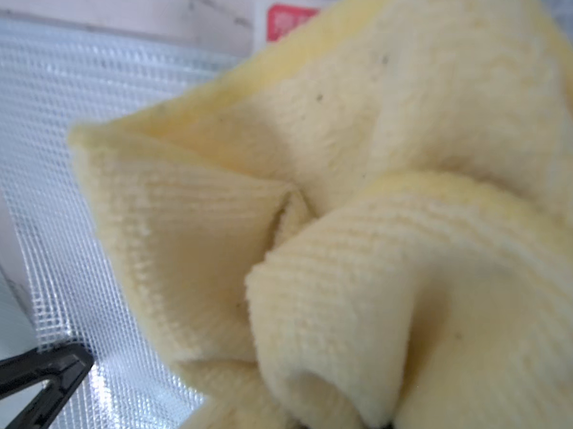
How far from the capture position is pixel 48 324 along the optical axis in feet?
0.63

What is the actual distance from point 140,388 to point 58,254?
0.07 meters

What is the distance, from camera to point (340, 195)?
0.07 metres

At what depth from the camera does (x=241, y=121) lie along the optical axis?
72 mm

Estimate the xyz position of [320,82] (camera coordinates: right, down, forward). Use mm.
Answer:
(7, -24, 63)

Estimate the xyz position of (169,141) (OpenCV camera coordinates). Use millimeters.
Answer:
(-23, -14, 72)

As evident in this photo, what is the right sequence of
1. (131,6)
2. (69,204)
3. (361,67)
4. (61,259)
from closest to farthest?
1. (361,67)
2. (131,6)
3. (69,204)
4. (61,259)

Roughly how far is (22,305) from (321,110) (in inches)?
8.15

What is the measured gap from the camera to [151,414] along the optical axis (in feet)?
0.62

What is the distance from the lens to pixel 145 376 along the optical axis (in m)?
0.17

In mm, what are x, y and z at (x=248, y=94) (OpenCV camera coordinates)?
(-7, -24, 70)

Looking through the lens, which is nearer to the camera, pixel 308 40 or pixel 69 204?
pixel 308 40

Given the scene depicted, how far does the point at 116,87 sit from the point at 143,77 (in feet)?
0.04

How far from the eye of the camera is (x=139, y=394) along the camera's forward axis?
0.605ft

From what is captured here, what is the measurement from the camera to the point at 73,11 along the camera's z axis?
0.314 ft

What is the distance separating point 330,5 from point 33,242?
16.0 centimetres

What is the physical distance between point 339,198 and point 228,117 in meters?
0.03

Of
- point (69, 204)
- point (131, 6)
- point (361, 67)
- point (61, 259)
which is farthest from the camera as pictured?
point (61, 259)

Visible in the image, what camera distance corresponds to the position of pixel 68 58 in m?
0.10

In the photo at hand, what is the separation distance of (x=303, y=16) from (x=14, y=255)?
17.7cm

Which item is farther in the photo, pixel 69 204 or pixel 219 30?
pixel 69 204

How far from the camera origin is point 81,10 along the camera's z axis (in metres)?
0.09

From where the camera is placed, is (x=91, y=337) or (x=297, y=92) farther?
(x=91, y=337)
